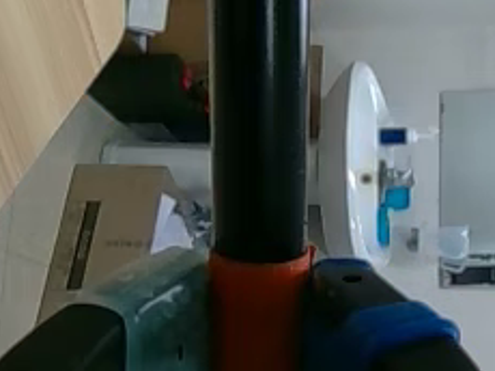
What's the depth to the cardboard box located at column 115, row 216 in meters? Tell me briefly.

About 2.038 metres.

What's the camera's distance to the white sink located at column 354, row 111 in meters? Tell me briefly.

About 2.156 metres.

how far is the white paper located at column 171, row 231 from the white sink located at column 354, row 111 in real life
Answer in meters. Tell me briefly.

I'd say 0.554 metres.

